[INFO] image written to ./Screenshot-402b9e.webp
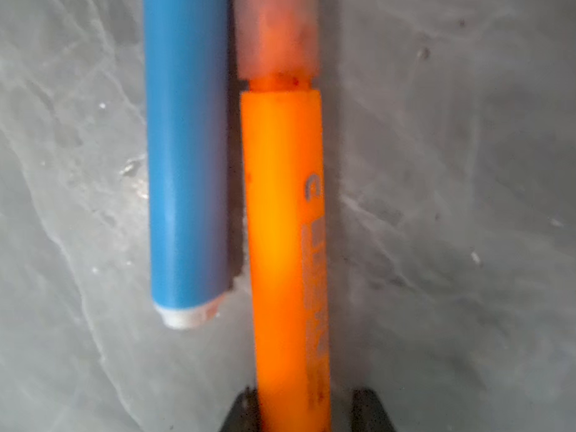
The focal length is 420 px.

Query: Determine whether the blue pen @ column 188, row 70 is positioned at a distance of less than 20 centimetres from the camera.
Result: Yes
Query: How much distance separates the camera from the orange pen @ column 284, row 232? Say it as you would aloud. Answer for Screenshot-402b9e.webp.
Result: Seven centimetres
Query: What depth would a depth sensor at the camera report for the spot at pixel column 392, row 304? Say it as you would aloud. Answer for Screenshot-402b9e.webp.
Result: Nine centimetres
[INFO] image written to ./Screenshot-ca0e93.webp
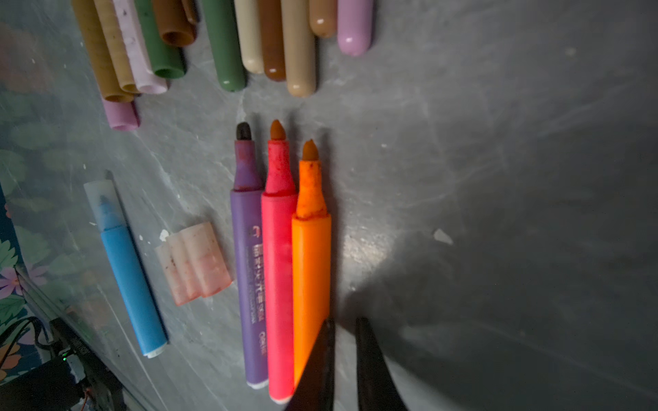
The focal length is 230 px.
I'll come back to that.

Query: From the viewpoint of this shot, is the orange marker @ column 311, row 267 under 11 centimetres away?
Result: Yes
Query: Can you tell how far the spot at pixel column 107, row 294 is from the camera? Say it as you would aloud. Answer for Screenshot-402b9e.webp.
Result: Ten centimetres
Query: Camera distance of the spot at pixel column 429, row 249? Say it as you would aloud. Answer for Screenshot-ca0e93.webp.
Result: Eight centimetres
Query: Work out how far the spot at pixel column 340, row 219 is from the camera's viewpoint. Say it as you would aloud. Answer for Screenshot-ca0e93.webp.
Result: Nine centimetres
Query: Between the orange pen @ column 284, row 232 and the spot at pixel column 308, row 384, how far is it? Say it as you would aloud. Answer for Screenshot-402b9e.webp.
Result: Three centimetres
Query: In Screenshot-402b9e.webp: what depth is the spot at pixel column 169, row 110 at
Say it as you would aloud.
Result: Seven centimetres
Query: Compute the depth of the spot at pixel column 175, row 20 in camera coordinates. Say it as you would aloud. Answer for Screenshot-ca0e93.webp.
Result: Ten centimetres
